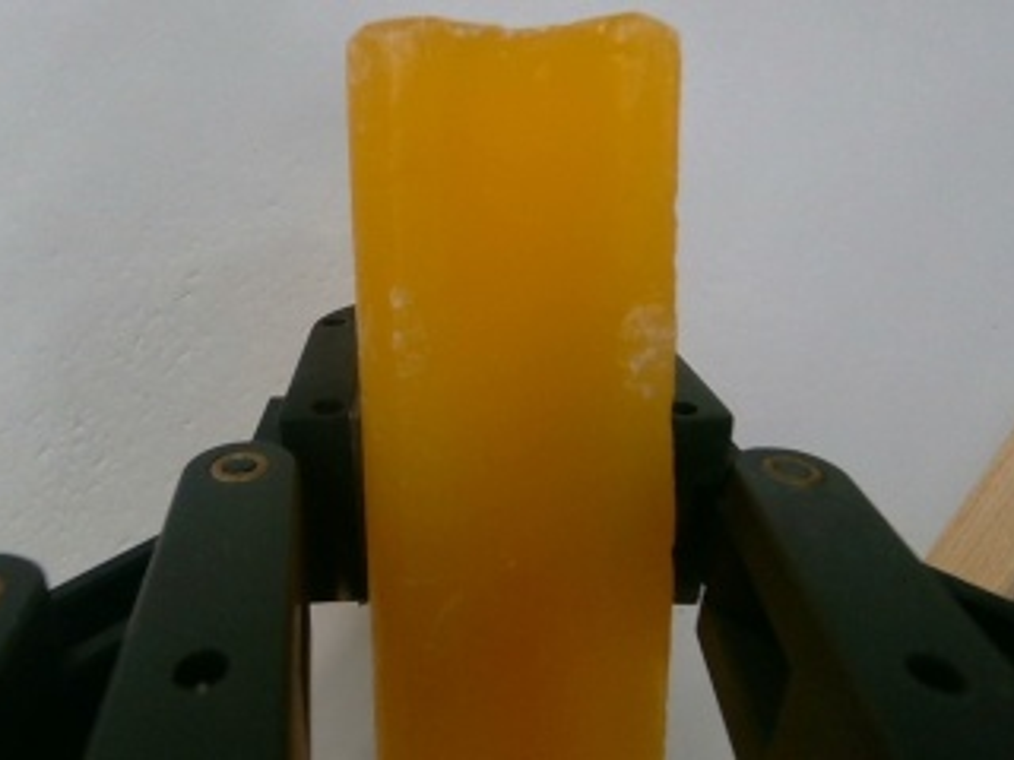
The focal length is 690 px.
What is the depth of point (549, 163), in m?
0.069
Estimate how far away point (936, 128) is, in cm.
16.2
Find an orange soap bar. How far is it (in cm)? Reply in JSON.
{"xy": [518, 121], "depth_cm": 6.8}
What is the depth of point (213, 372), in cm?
15.3
